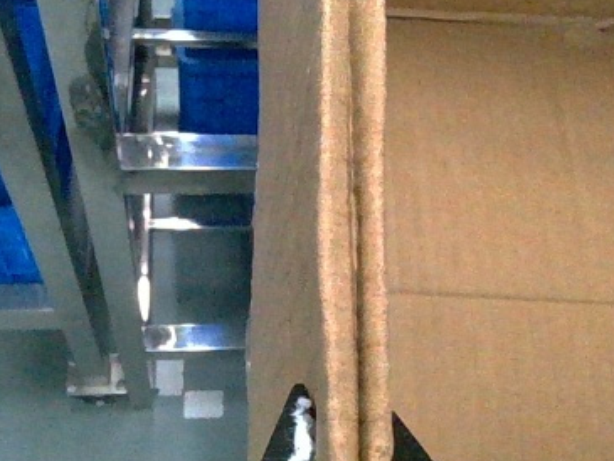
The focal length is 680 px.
> Okay, how far behind the surface at (389, 426) does the surface at (513, 379) sit?
191 mm
> The surface at (19, 103) or the surface at (577, 264), which one's closer?
the surface at (577, 264)
> Is the surface at (59, 224) less than 200 mm away from where the picture was taken? Yes or no?
no
> Range to the surface at (475, 328)?
275 mm
> How far away does the surface at (582, 340) sit from the point where this was shot?
279 mm
> I'm wondering how far the surface at (475, 328) is from the surface at (389, 426).
206 mm
